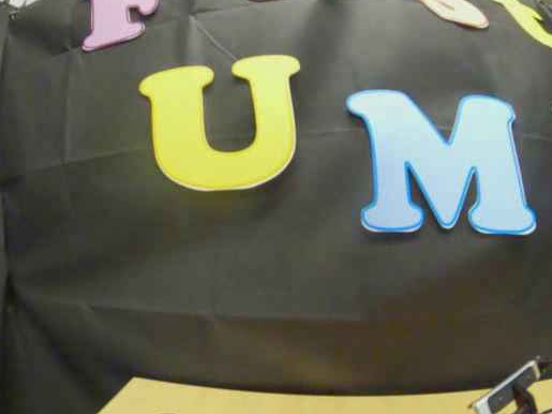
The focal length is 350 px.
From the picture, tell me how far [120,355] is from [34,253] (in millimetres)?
386

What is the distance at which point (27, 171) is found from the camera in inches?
29.77

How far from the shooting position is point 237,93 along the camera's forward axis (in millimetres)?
760

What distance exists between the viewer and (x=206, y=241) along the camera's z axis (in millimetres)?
687

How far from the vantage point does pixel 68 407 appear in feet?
2.200

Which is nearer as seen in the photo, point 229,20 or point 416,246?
point 416,246

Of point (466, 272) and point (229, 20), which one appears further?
point (229, 20)

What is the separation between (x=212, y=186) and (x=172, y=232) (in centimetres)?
14.1

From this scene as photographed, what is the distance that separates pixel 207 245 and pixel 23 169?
59.2 cm

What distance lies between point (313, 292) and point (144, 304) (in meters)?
0.370

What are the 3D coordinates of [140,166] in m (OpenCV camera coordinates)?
(-0.294, -0.111, 0.723)

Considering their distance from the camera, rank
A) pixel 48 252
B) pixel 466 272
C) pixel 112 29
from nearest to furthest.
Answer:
pixel 466 272, pixel 48 252, pixel 112 29

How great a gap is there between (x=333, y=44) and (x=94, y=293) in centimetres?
90.0

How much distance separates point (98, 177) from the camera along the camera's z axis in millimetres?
730

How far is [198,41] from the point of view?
786mm

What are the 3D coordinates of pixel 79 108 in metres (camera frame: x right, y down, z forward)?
(-0.485, -0.323, 0.771)

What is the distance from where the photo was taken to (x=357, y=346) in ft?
2.088

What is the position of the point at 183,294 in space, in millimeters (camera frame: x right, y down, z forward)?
(-191, 208, 677)

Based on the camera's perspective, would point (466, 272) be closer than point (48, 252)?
Yes

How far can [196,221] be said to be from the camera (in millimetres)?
694

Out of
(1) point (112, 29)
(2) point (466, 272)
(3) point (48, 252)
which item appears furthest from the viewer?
(1) point (112, 29)

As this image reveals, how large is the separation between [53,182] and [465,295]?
1.004 metres

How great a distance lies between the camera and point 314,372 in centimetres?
63.6
